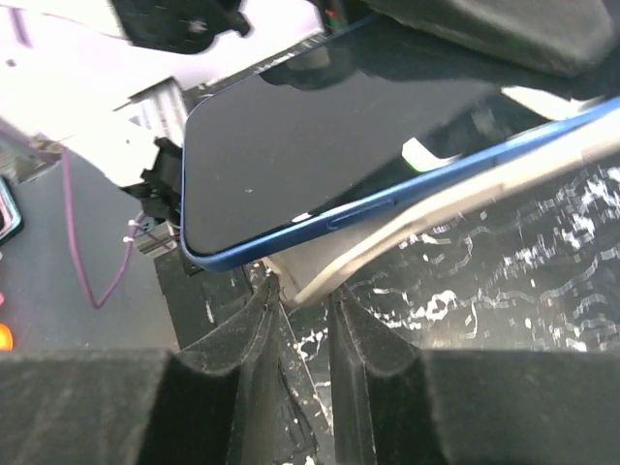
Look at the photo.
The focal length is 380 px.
(1) nearer the camera? point (71, 202) or the phone @ (310, 146)
Return JSON.
Solution: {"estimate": "phone @ (310, 146)"}
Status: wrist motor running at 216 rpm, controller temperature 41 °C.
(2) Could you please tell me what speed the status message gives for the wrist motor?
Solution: The wrist motor is running at 216 rpm.
(3) How far do you reckon point (77, 237) is from the phone @ (310, 146) in cm? No need to be exact. Return JSON.
Solution: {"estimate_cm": 66}
(4) Between point (303, 230) and point (98, 288), how far is it in cm? No need to be exact. Return JSON.
Solution: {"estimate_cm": 59}
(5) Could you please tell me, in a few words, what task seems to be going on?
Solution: Putting on or removing a phone case.
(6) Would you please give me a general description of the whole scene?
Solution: Black gripper fingers at the bottom of the view are by a pale, flexible case along the edge of a blue-rimmed phone with a dark screen. Other robotic hardware and a purple cable are visible at the left. Below is a dark surface with white marble-like markings, next to a plain grey area.
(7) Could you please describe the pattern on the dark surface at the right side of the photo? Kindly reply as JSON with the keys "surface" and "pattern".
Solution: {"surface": "dark tabletop", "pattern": "white speckles and streaks, like marble"}
